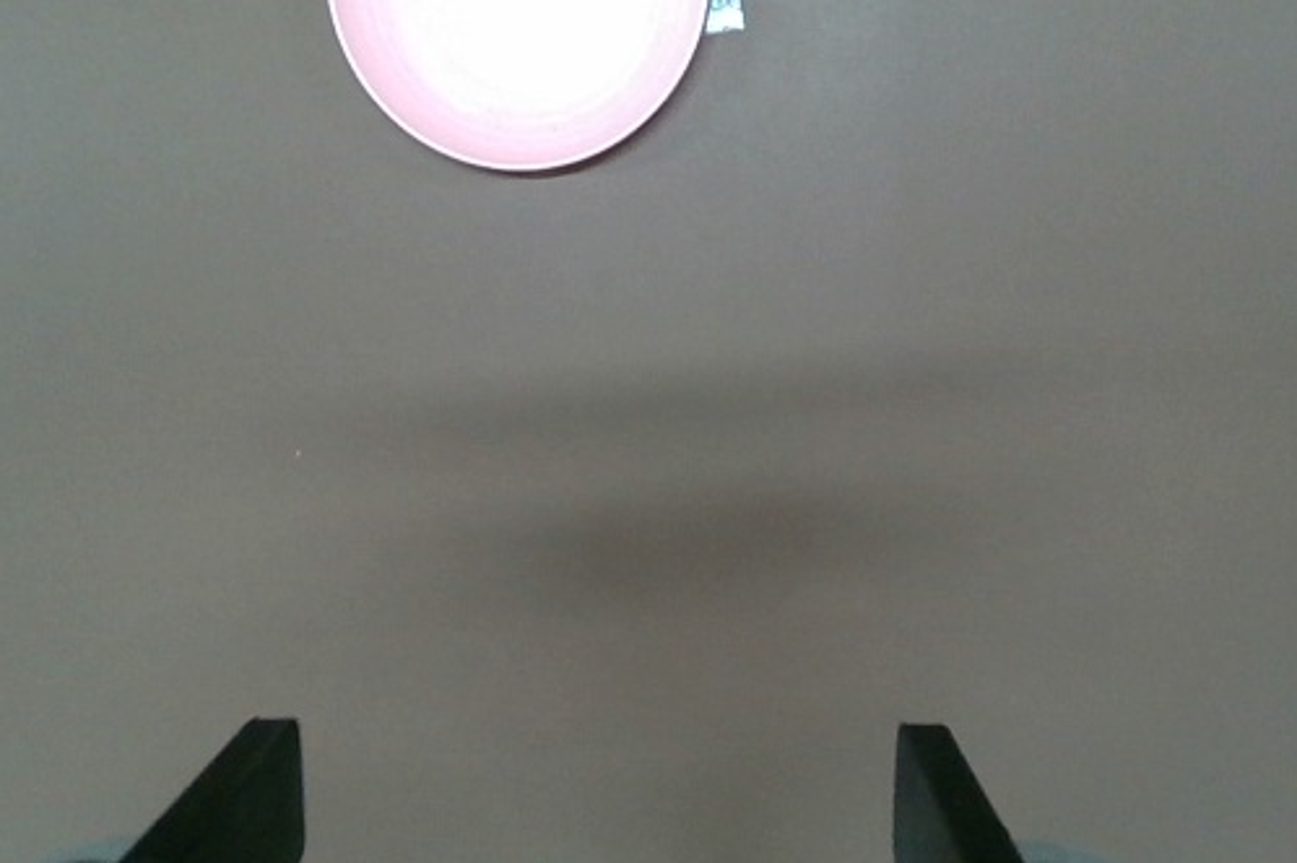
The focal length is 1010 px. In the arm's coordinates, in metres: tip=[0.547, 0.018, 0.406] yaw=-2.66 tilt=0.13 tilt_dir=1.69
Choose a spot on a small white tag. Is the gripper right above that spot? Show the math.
Small white tag: pixel (723, 19)
Spot straight below the gripper: (681, 318)
Error right in the image ≈ 0.026 m
Error up in the image ≈ 0.159 m
Image right, in the arm's axes = (cos(yaw), sin(yaw)) = (cos(-2.66), sin(-2.66)) = (-0.886, -0.463)
Image up, in the arm's axes = (-sin(yaw), cos(yaw)) = (0.463, -0.886)
Move = error right × image right + error up × image up = 0.026 × (-0.886, -0.463) + 0.159 × (0.463, -0.886) = (0.051, -0.153) m
Goal = tip + move = (0.547, 0.018) + (0.051, -0.153) = (0.598, -0.135) m
Distance to move = √(0.051² + (-0.153)²) = 0.161 m
Lined up (within 0.02 m)? 0.161 ≥ 0.02, so no
